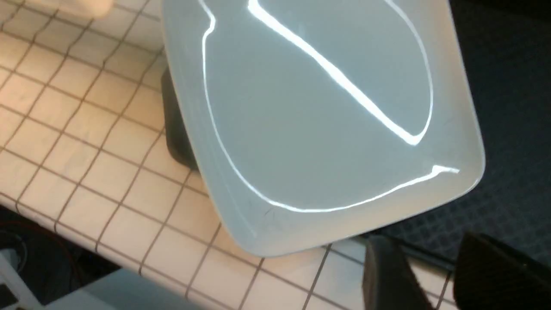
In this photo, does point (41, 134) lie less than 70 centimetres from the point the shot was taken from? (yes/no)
Yes.
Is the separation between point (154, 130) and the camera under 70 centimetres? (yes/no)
Yes.
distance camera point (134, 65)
That's 41.5 centimetres.
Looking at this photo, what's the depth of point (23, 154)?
Around 39.2 centimetres.
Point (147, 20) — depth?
I'd estimate 43.3 centimetres.
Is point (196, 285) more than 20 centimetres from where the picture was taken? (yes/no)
Yes.
